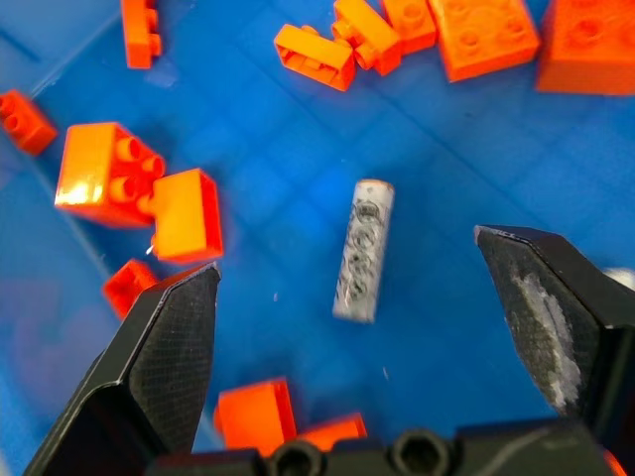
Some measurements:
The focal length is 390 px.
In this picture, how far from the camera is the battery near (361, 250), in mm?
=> about 130 mm
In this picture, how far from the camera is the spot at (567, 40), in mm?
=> about 125 mm
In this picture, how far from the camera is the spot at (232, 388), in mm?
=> about 134 mm
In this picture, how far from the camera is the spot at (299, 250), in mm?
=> about 144 mm
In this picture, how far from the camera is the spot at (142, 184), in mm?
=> about 140 mm
